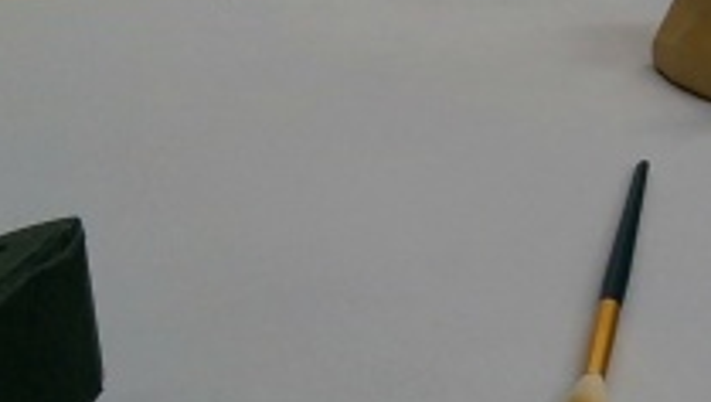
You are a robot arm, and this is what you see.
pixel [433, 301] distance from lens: 23 cm.
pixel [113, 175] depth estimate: 27 cm.
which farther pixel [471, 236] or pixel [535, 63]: Pixel [535, 63].
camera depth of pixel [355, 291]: 23 cm.
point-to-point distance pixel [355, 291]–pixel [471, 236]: 5 cm.
